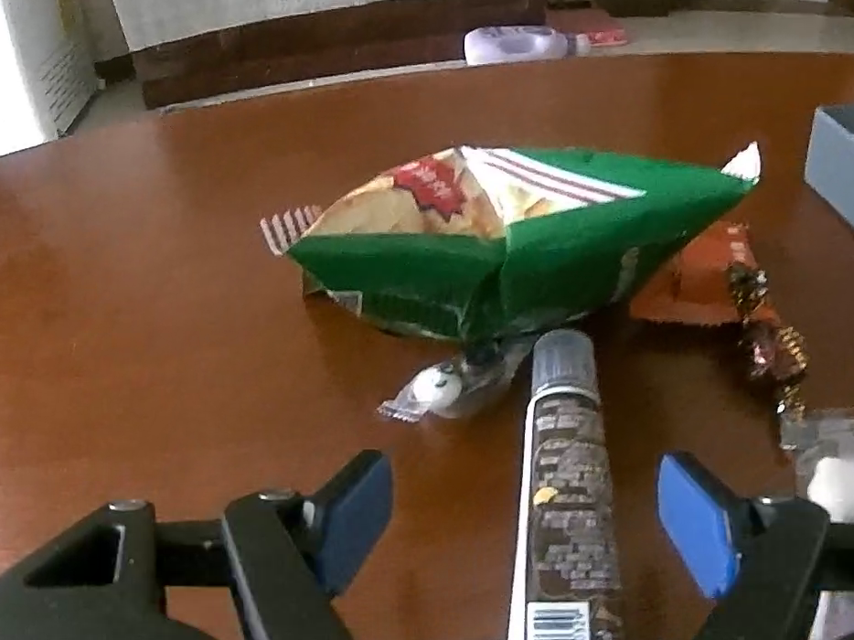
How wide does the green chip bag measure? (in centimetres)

5.7 centimeters

